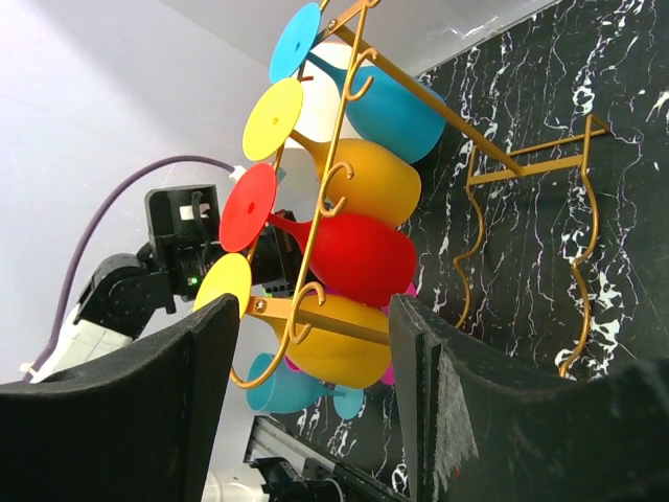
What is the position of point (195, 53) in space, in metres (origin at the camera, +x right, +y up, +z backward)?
(-0.280, 0.404, -0.820)

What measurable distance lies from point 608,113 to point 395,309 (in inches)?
18.81

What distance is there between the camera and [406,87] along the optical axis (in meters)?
0.374

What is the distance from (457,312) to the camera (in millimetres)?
549

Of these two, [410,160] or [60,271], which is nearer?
[410,160]

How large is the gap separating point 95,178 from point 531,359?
0.731 metres

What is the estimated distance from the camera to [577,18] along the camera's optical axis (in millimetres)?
539

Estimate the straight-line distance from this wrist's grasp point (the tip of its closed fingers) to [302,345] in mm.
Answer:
202

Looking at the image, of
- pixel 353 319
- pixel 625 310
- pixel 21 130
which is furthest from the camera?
pixel 21 130

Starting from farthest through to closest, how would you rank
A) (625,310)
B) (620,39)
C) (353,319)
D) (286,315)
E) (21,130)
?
1. (21,130)
2. (620,39)
3. (625,310)
4. (353,319)
5. (286,315)

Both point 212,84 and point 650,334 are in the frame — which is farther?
point 212,84

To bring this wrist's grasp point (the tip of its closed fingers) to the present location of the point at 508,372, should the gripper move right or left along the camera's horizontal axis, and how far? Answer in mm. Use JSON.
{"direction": "right", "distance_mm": 40}

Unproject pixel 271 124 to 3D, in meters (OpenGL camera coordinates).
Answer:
(-0.053, 0.107, -0.339)

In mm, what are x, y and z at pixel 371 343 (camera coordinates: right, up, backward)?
(32, -78, -363)

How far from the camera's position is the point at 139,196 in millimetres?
753

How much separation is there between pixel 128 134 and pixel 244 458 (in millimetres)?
680

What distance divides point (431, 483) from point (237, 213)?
0.900 feet

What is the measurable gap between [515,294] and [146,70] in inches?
29.37

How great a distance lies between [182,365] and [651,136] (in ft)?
1.679

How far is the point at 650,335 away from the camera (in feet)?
1.215

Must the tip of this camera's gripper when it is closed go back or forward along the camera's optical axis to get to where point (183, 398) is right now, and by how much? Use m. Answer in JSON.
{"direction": "back", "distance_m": 0.059}

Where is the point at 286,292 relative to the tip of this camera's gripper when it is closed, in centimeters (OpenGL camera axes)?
(-4.7, -2.6, -32.2)

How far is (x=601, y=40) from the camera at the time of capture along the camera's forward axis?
0.501 metres

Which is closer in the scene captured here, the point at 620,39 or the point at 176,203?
the point at 176,203

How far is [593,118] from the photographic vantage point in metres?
0.458

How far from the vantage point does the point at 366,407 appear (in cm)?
62.9

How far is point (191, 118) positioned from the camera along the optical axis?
0.811 m
